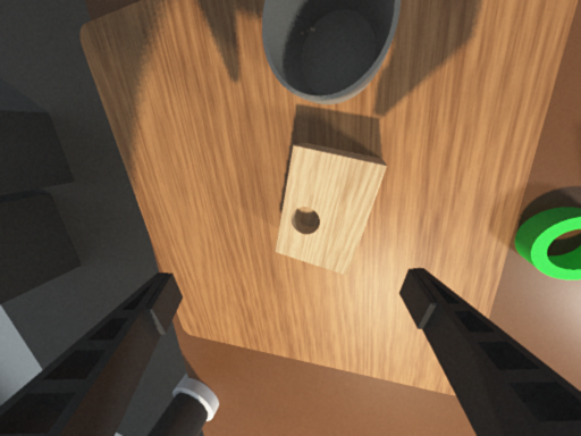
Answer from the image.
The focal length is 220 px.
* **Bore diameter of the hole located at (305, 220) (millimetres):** 25 mm
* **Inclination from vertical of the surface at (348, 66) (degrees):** 90 degrees
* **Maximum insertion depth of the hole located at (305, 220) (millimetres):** 17 mm
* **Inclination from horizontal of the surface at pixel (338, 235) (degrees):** 0 degrees
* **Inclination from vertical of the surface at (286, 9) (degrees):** 3 degrees
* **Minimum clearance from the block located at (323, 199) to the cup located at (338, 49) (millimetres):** 29 mm
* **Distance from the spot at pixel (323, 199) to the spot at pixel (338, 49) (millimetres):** 108 mm
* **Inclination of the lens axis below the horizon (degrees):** 62 degrees
